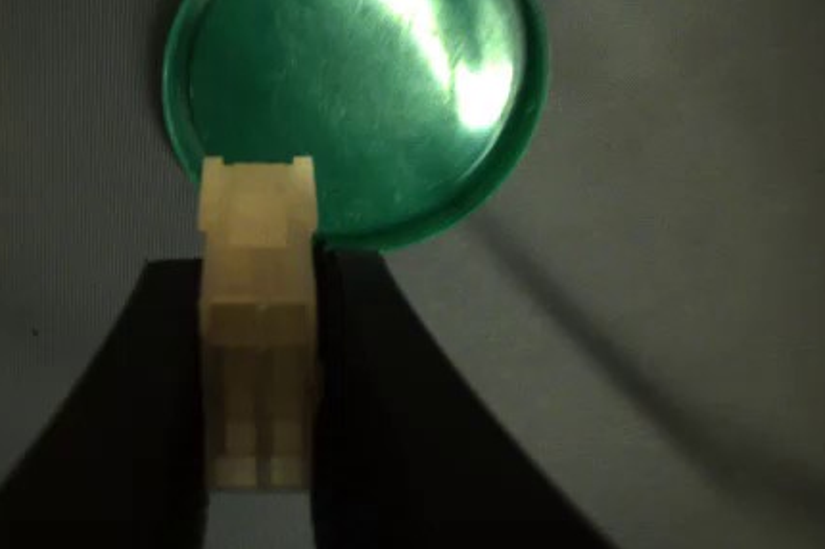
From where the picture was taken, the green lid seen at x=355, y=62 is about 30 centimetres away.
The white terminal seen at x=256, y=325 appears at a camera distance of 10 centimetres.
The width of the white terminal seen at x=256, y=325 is 1 centimetre.
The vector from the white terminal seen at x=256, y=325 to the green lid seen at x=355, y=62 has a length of 21 centimetres.
